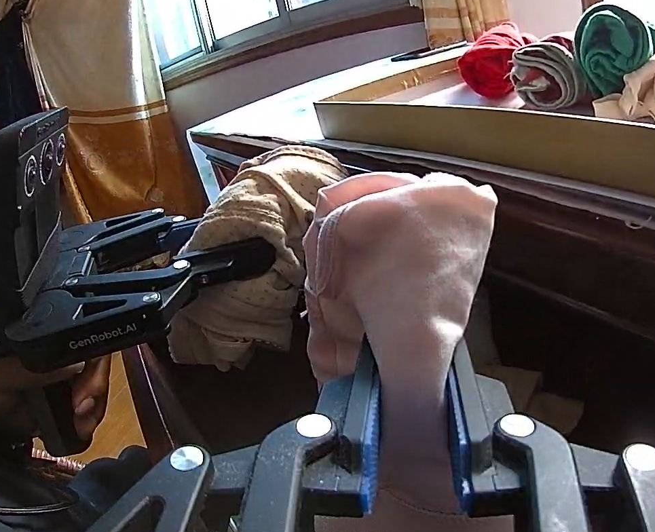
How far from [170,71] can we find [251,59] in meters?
0.721

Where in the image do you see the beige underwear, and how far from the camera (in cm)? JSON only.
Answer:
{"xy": [262, 204], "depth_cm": 21.2}

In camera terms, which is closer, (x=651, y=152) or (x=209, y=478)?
(x=209, y=478)

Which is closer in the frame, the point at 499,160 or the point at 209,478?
the point at 209,478

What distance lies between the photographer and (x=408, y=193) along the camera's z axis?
0.339 ft

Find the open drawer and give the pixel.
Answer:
[641,414]

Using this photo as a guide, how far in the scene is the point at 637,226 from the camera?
11.4 cm

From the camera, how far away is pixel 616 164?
132mm

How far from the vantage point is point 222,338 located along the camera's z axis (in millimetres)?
214

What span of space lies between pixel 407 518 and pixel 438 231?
3.30 inches

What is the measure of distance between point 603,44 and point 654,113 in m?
0.052

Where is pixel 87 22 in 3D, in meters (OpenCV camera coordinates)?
(-1.232, -1.103, 1.508)

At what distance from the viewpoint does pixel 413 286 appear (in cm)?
9.7

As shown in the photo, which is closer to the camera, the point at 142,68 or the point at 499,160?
the point at 499,160

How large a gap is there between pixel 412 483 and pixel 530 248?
0.113 meters

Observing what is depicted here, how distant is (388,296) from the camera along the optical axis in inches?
3.89

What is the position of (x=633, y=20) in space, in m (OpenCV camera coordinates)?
(0.173, -0.145, 0.162)

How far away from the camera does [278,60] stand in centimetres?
150.8

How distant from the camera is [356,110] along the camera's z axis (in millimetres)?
266
